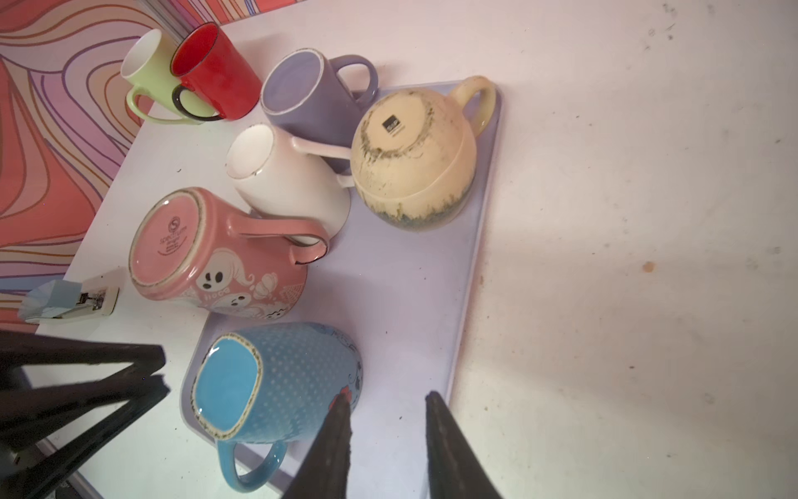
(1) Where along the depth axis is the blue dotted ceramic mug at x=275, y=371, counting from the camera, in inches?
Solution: Estimated at 6.5 in.
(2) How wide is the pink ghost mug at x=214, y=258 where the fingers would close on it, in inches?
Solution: Best guess: 3.1 in.
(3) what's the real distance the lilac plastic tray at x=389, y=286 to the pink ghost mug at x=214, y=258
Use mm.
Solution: My estimate is 140 mm.
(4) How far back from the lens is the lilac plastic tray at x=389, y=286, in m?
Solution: Roughly 0.255 m from the viewpoint.
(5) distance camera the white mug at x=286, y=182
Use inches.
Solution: I'd say 9.0 in.
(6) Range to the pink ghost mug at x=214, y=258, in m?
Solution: 0.200 m or so.
